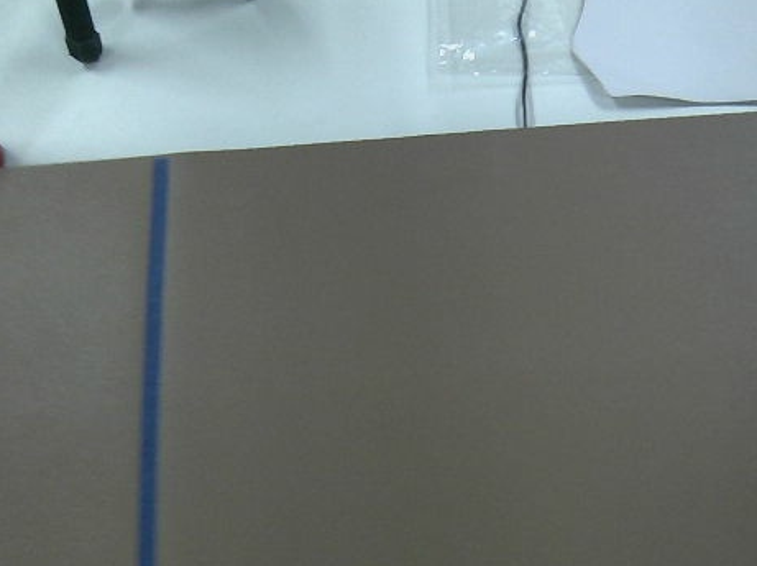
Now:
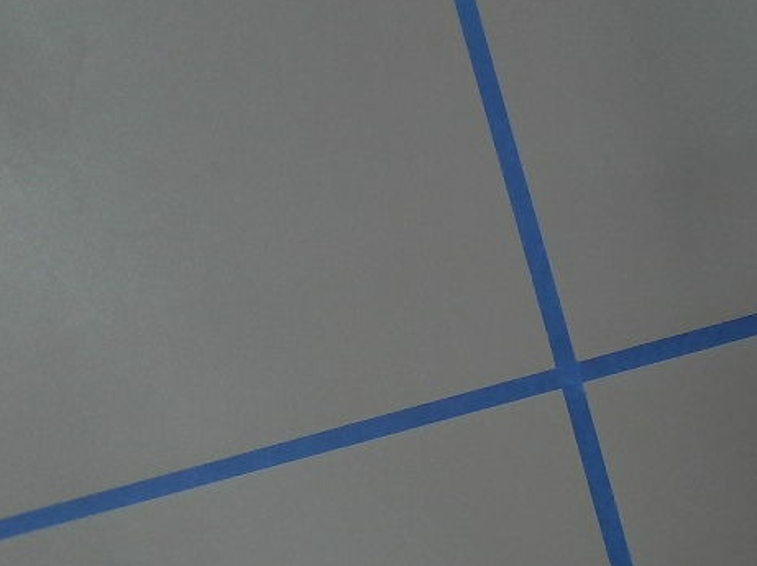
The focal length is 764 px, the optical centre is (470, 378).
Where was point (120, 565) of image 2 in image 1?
out of view
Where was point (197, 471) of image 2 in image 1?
out of view
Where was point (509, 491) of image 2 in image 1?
out of view
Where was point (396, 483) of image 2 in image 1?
out of view
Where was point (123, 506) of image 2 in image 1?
out of view
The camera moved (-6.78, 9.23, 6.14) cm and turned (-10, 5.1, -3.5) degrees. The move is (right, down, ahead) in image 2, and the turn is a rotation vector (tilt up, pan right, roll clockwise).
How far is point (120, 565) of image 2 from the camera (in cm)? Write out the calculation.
Match in image 1: out of view, so can't triangulate
Depth: about 37.9 cm
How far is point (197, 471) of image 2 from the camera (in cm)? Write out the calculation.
Match in image 1: out of view, so can't triangulate
Depth: about 37.7 cm
